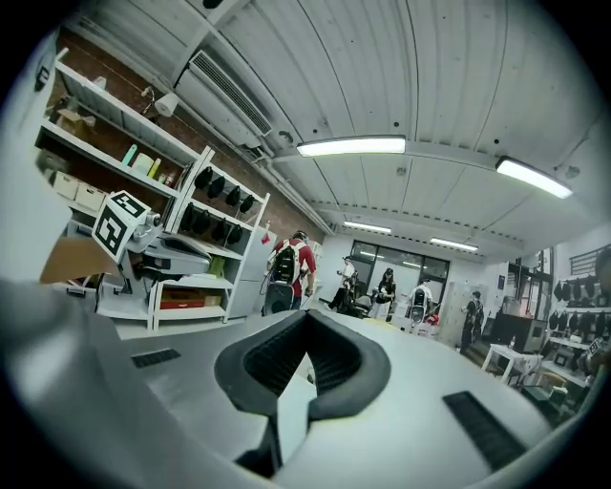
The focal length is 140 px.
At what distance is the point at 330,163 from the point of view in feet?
7.586

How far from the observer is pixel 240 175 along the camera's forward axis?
2299mm

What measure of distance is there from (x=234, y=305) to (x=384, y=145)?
2.771 meters

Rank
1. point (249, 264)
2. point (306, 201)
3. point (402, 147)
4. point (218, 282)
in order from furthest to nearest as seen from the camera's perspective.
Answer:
point (306, 201), point (249, 264), point (218, 282), point (402, 147)

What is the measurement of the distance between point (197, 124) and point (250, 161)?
104.3 centimetres

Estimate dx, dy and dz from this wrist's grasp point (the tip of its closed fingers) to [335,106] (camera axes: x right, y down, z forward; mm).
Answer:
(326, -1515, 1151)

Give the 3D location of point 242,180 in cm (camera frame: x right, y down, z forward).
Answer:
(-114.1, -103.6, 237.9)

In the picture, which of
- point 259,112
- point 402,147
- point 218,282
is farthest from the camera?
point 218,282

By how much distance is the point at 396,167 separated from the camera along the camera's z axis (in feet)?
5.962

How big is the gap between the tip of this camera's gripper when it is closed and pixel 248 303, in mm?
2520

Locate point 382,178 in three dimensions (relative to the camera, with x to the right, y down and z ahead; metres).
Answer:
(1.266, -1.016, 2.167)

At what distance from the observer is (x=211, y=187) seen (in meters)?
1.333

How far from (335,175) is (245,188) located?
5.478 feet

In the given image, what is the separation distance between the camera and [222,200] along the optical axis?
2149mm

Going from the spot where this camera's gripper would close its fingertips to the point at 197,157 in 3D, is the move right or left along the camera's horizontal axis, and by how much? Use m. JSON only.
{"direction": "left", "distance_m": 1.086}

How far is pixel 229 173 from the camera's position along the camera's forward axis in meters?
2.123

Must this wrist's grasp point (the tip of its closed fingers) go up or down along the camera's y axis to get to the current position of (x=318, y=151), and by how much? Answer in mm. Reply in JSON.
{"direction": "up", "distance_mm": 1090}

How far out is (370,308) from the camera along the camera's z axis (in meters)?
3.537

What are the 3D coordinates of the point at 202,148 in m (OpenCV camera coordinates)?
(-1.497, -1.303, 1.628)

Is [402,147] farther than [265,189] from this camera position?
No

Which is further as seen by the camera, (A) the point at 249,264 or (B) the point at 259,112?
(A) the point at 249,264

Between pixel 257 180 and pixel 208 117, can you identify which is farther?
pixel 257 180

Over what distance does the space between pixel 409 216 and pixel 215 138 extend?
3.986 metres

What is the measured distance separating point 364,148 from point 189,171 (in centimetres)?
216.0

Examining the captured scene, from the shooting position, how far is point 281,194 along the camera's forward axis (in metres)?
3.305

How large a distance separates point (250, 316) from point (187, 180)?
2.239 meters

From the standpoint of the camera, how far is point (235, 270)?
1.939m
